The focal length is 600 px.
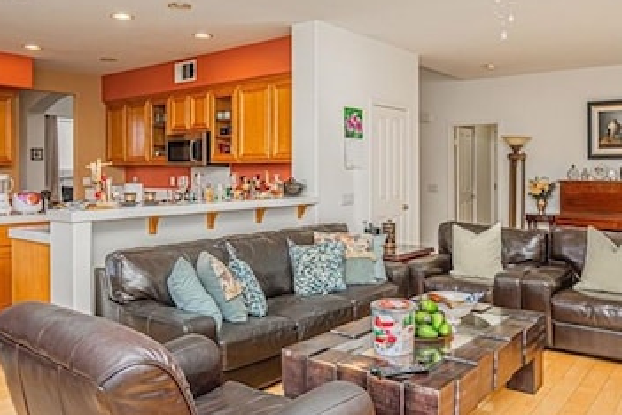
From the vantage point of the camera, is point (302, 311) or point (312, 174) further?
point (312, 174)

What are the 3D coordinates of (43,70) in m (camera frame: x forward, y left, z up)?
(7.75, 3.32, 1.72)

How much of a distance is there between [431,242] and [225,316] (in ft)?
20.1

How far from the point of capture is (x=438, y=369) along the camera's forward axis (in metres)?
2.51

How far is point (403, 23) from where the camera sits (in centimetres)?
531

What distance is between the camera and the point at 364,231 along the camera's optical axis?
230 inches

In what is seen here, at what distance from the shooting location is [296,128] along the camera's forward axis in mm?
5535

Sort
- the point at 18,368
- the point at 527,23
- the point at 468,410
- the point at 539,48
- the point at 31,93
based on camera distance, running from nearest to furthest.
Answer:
the point at 18,368
the point at 468,410
the point at 527,23
the point at 539,48
the point at 31,93

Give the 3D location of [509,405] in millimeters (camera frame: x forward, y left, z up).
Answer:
(3245, -1112, -1103)

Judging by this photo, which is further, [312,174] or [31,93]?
[31,93]

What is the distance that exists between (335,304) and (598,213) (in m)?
4.63

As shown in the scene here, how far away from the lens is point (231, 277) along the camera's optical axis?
360cm

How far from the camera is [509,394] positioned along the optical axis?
11.1ft

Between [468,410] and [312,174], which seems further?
[312,174]

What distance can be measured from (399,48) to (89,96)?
4.40 meters

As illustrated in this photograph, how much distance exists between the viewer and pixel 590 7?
15.3 feet

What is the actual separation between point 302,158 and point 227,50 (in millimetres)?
1771

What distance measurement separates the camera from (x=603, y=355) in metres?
3.87

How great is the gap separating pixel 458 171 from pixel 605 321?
5.27 meters

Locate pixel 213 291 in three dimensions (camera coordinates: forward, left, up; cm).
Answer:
(349, 55, -49)

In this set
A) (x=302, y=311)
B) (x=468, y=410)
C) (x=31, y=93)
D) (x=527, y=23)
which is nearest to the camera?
(x=468, y=410)

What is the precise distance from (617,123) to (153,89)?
580cm

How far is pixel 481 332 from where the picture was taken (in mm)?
3021
